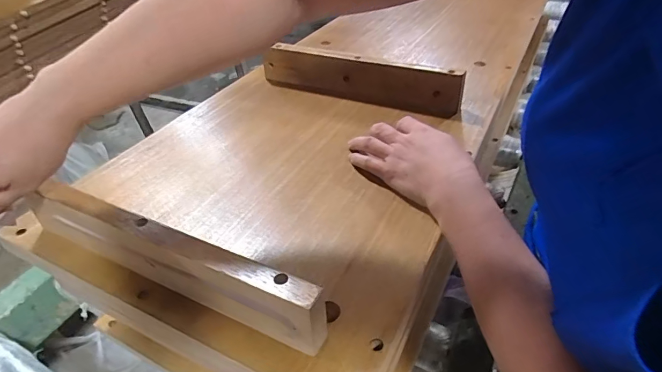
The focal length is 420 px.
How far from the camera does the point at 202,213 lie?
42.6 centimetres

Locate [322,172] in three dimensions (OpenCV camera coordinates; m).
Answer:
(-0.010, -0.015, 0.474)

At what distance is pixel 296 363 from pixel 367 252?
117 millimetres

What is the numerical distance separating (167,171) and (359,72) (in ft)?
0.956

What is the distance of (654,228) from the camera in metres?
0.205

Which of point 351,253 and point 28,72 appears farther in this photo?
point 28,72

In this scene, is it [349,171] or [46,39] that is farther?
[46,39]

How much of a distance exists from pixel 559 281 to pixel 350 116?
358 millimetres

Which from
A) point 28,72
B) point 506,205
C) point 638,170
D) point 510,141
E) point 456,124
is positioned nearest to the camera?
point 638,170

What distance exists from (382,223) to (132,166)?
0.306 metres

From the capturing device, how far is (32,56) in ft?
3.467

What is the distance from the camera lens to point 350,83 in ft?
2.000

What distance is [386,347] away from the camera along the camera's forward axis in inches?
11.91

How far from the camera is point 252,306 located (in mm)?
296

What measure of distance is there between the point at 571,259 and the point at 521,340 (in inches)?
2.97

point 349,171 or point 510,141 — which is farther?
point 510,141

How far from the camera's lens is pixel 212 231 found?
404 mm

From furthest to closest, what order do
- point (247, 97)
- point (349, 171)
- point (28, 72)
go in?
point (28, 72) → point (247, 97) → point (349, 171)

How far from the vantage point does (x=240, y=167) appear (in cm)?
49.1

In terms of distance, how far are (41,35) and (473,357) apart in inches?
47.97

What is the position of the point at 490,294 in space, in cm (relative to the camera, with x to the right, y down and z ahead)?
(12.5, 8.5, 33.0)

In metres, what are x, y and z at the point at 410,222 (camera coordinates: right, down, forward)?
(0.077, 0.035, 0.404)

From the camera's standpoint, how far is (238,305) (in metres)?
0.306
